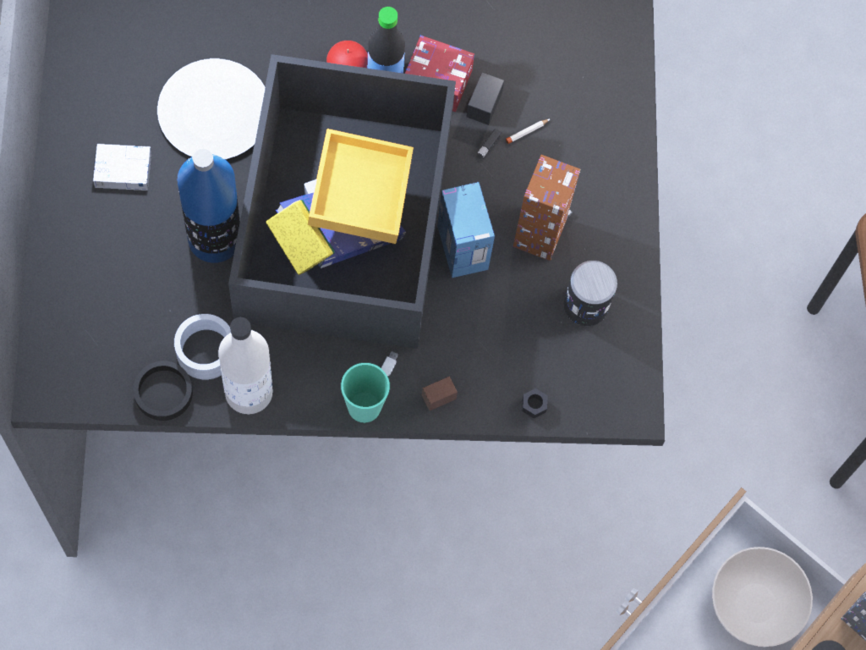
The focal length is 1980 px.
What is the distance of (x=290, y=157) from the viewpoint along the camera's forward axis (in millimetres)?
3310

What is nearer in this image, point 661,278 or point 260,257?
point 260,257

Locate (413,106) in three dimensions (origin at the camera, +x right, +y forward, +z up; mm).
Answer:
(-31, 3265, 360)

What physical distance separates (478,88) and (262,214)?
41.9cm

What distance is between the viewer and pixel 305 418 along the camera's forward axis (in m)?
3.158

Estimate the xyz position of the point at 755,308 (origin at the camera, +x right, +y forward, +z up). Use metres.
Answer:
(0.681, 4.190, 0.035)

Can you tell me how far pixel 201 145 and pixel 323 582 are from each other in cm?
104.9

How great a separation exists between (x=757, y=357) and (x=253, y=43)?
53.72 inches

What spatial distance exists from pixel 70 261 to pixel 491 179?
2.320 feet

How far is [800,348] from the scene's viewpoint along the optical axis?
13.662 feet

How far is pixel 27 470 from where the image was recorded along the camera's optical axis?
335.2 centimetres

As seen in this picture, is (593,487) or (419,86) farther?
(593,487)

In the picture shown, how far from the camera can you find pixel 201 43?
3.378 meters

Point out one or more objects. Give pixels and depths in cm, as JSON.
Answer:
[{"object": "box", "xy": [122, 167], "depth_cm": 326.2}, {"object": "cup", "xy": [364, 391], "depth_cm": 317.1}]

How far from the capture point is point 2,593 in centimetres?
390.9

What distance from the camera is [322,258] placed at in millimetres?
3094

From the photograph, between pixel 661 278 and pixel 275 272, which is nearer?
pixel 275 272

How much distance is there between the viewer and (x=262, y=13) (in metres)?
3.403
